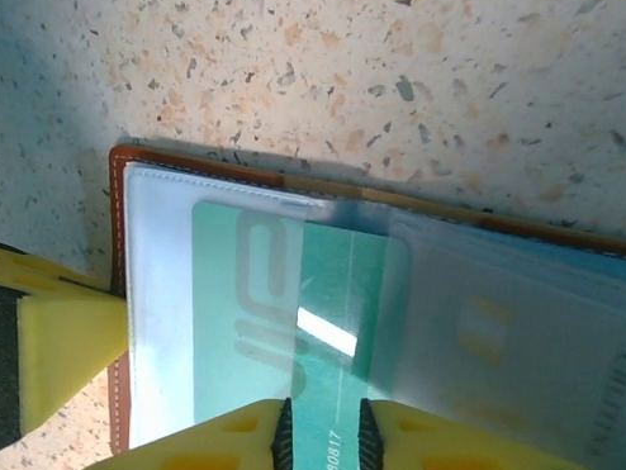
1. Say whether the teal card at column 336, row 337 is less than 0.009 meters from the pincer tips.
no
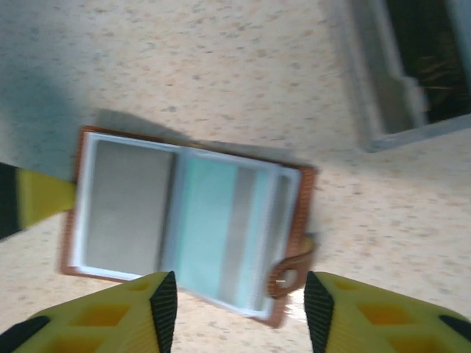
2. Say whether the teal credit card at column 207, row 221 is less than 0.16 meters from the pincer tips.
yes
